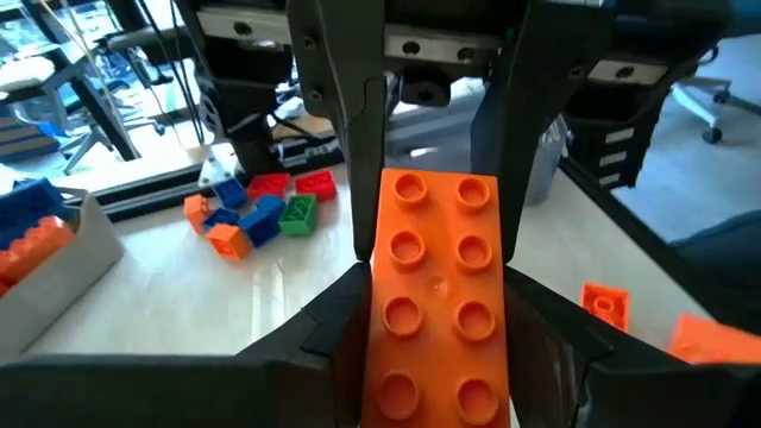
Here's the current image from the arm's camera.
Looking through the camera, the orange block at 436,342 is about 8.2 cm away.
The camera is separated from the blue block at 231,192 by 48.4 cm.
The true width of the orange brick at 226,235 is 4.7 cm.
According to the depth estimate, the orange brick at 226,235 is 41.1 cm from the camera.
